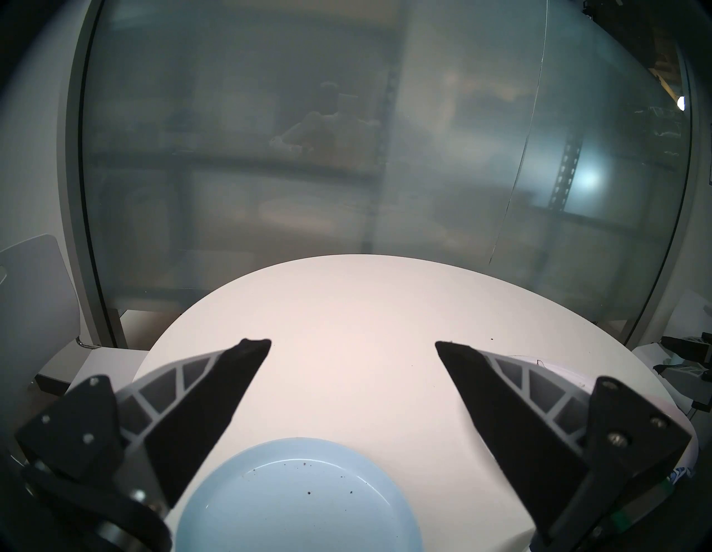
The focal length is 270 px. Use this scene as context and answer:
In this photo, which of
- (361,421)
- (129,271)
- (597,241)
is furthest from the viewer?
(597,241)

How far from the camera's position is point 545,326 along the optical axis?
1.789 ft

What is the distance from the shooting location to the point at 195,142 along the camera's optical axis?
684 mm

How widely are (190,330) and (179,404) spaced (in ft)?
1.214

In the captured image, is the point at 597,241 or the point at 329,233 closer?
the point at 329,233

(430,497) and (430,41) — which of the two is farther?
(430,41)

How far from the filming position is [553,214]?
94.2cm

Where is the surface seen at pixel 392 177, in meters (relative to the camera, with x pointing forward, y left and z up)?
(0.808, -0.117, 0.294)

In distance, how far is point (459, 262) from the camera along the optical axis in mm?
967

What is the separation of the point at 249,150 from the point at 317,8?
42.2cm

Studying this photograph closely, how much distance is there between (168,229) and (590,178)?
150.7 cm

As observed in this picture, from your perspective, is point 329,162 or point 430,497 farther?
point 329,162

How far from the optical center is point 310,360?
0.362 metres

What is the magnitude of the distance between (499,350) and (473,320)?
0.311 ft

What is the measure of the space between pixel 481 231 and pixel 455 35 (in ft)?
2.023

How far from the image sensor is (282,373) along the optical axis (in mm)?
335

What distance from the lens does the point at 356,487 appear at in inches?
8.73

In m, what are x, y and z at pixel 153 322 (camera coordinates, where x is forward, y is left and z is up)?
(1.050, 0.847, -0.205)

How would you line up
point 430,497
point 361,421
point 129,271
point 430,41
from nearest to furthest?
point 430,497, point 361,421, point 430,41, point 129,271

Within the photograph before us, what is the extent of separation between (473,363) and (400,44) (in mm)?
874

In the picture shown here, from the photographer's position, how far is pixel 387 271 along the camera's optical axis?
69.4 centimetres

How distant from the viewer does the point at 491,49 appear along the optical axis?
0.678 metres

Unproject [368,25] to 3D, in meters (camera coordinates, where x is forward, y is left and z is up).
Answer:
(0.624, -0.040, 0.662)
